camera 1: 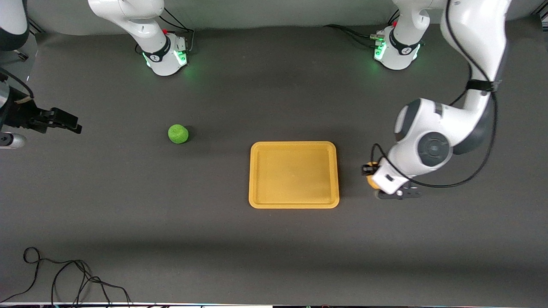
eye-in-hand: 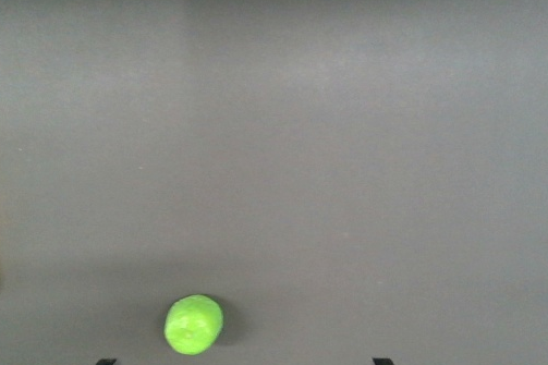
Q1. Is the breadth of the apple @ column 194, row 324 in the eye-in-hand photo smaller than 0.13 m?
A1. Yep.

